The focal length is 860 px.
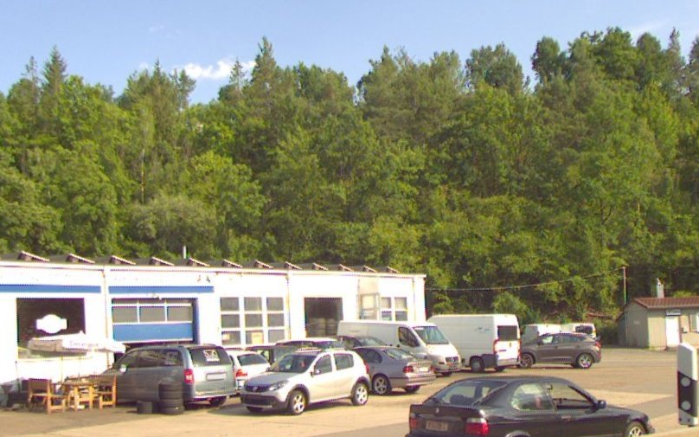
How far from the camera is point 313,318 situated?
122 ft

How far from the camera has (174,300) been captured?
3369 cm

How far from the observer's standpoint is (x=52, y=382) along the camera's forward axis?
88.3 ft

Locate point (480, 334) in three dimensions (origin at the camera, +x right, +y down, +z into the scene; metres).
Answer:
(5.53, 4.75, 36.34)

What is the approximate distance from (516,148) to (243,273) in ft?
163

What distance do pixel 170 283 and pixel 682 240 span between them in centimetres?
5245

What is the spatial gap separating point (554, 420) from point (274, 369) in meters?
11.6

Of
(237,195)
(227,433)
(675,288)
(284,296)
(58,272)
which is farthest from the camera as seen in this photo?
(675,288)

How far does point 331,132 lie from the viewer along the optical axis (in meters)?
73.7

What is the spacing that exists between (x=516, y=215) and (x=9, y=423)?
57047 millimetres

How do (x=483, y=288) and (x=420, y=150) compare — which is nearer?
(x=483, y=288)

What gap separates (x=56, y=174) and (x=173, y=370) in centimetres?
4829

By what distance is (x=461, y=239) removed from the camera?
7052cm

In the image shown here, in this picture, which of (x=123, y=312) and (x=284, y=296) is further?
(x=284, y=296)

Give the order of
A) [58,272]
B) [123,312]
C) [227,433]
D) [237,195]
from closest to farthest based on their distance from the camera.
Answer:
[227,433]
[58,272]
[123,312]
[237,195]

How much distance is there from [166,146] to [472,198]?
26.6 metres

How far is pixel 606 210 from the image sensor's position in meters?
73.1

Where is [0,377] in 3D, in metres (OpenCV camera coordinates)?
(-10.73, 4.68, 25.72)

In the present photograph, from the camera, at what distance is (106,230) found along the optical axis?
69019 mm

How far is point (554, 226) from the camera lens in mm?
78650

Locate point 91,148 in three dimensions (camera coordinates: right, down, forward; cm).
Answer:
(-2052, -530, 6827)

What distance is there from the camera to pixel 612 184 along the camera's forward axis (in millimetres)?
69627
